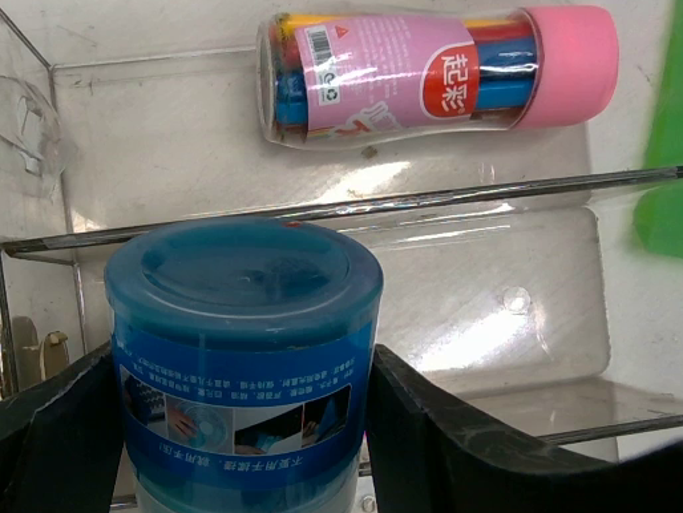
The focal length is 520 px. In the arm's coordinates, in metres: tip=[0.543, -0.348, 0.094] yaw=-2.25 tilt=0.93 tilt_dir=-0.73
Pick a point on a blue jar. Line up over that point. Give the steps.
Blue jar: pixel (245, 316)
Going straight down, the gripper lands at: (247, 354)
Offset right in the picture ≈ -0.002 m
Offset up in the picture ≈ 0.010 m
Picture right, in the arm's axes = (cos(yaw), sin(yaw)) = (cos(-2.25), sin(-2.25)) = (-0.628, -0.778)
Picture up, in the arm's axes = (-sin(yaw), cos(yaw)) = (0.778, -0.628)
Move = offset right * picture right + offset up * picture up = -0.002 * (-0.628, -0.778) + 0.010 * (0.778, -0.628) = (0.009, -0.005) m
New position = tip + move = (0.543, -0.348) + (0.009, -0.005) = (0.552, -0.353) m
Length of the move = sqrt(0.009^2 + (-0.005)^2) = 0.010 m
Lined up before the move (within 0.02 m)? 0.010 < 0.02, so yes
